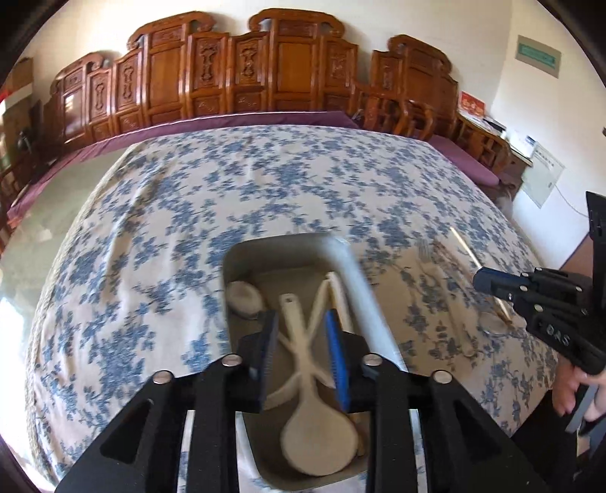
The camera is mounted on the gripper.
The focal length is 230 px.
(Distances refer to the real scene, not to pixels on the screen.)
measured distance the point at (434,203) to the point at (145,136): 47.5 inches.
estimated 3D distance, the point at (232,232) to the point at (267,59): 46.0 inches.
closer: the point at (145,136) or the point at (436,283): The point at (436,283).
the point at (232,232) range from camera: 11.7 inches.
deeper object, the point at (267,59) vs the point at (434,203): The point at (267,59).
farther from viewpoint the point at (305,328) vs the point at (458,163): The point at (458,163).
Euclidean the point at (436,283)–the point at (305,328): 7.6 inches.
